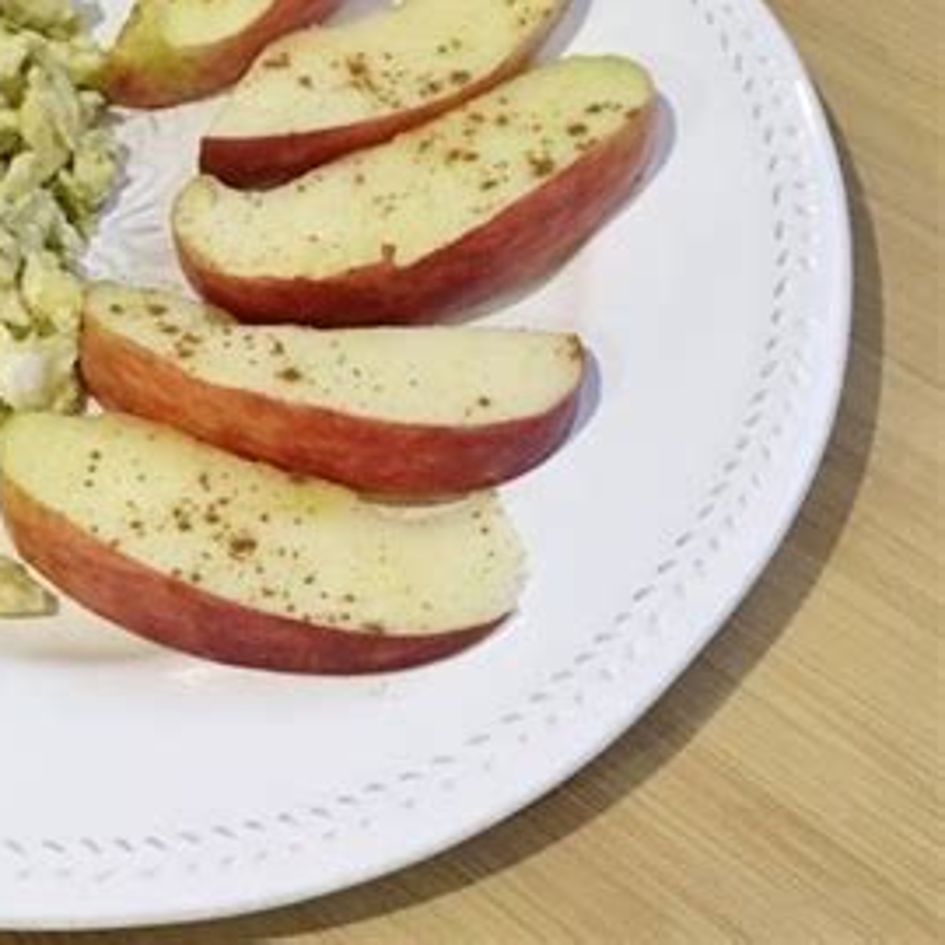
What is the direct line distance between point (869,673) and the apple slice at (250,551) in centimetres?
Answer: 9.3 centimeters
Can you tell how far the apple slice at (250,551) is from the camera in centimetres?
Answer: 47.4 centimeters
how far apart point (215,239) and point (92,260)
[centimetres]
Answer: 2.5 centimeters
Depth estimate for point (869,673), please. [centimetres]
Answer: 48.4 centimeters
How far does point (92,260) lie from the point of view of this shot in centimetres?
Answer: 53.1 centimeters
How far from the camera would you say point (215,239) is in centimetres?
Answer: 51.5 centimeters
